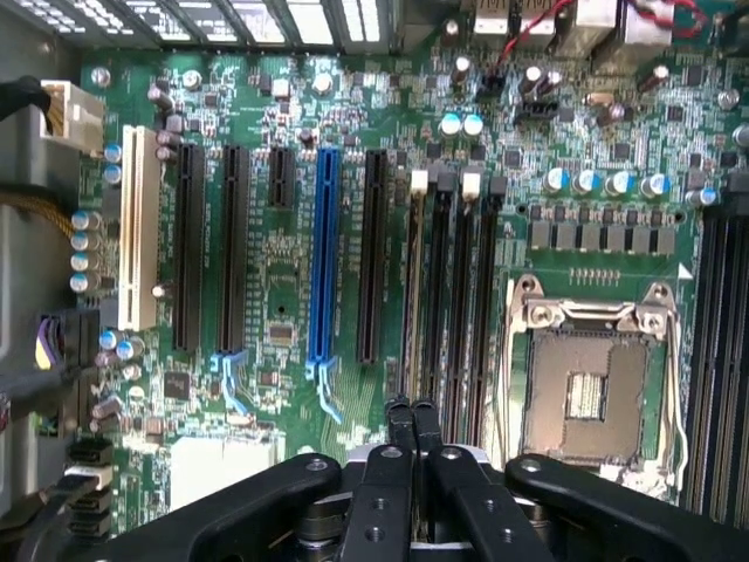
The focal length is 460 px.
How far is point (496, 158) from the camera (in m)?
0.20
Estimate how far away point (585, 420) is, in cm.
19.8
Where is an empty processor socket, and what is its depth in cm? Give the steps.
Position in the image: (585, 386)
Edges: (530, 394), (641, 404)
Apparent size = √((641 − 530)² + (404 − 394)²) = 111 px
True size ≈ 4.8 cm
Distance from the camera = focal length × true size ÷ apparent size = 460 × 4.8 ÷ 111 = 19.9 cm
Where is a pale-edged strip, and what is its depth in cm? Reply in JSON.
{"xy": [413, 294], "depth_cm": 19.9}
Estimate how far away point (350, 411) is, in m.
0.21
